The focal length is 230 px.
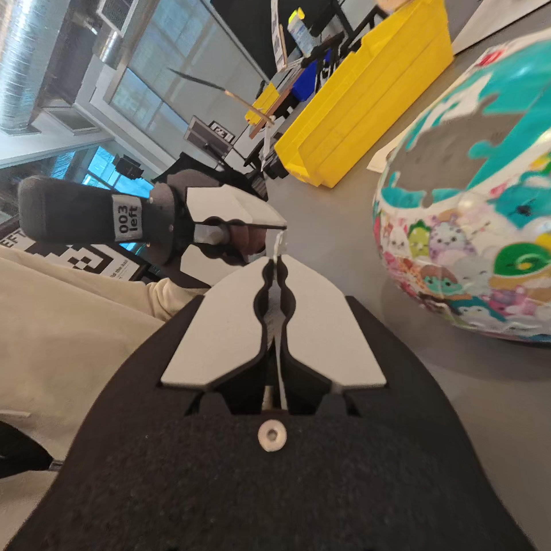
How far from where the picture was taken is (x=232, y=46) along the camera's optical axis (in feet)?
12.893

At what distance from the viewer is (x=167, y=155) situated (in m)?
4.734

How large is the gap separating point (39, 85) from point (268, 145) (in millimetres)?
3389

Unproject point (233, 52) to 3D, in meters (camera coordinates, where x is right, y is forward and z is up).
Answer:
(-0.718, 3.974, 3.836)

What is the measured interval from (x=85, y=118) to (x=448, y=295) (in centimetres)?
572.9

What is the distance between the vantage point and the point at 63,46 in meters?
3.122

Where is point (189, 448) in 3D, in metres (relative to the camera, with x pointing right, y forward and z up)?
(-0.018, 0.047, -0.035)

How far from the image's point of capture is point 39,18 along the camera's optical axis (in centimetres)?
220.5

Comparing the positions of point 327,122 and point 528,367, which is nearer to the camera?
point 528,367

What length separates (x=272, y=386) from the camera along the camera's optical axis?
278 millimetres

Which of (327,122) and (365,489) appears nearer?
(365,489)

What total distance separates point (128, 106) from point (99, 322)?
5.717 meters

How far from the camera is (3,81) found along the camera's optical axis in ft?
7.624

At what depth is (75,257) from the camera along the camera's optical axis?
24.58 inches

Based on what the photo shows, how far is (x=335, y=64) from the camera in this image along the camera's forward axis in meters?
0.895

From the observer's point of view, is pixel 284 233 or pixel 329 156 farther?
pixel 329 156

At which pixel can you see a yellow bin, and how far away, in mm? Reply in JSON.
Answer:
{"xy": [372, 104], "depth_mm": 373}

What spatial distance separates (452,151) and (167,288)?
0.396m
